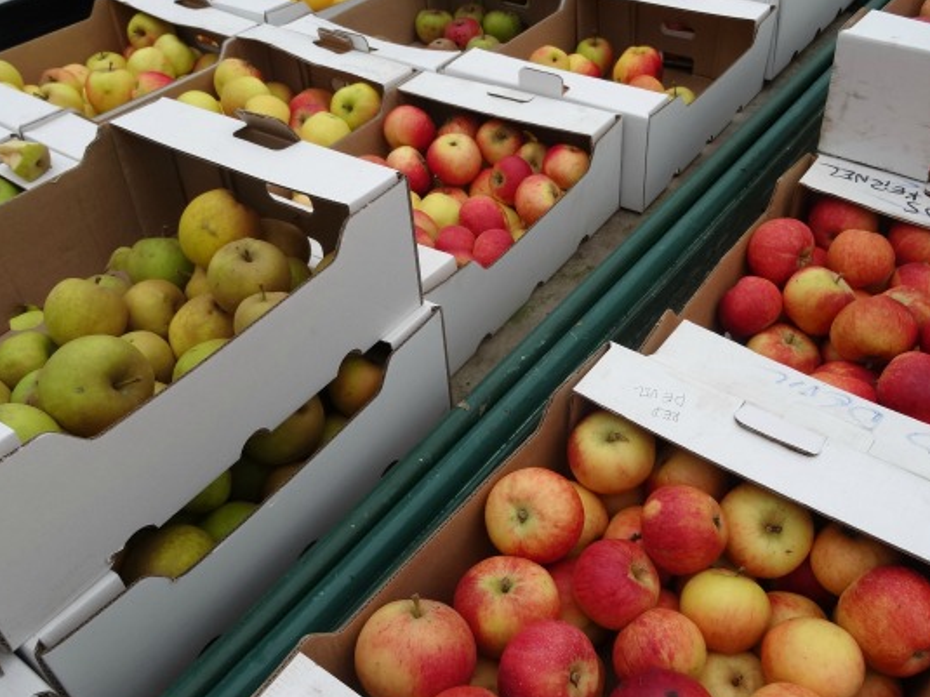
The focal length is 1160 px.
How far is the yellow-green apple at (412,652) from me, looking through this camera? Round it.
68 centimeters
Please report the distance between the lens and the open cardboard box at (544,238). Round it.
112 centimeters
what is distance of the green apple at (94,383) to the camera
Round it.
78 centimeters
So how far away from us is the spot at (878,127) in this picture? Round it.
103 centimeters
The spot at (903,53) — depth? Round it.
98 centimeters
From this vantage point, how far off is the spot at (73,202)? Round it.
98 centimeters
distance from the green apple at (94,383) to the yellow-green apple at (412,652)? Round it.
29 centimeters
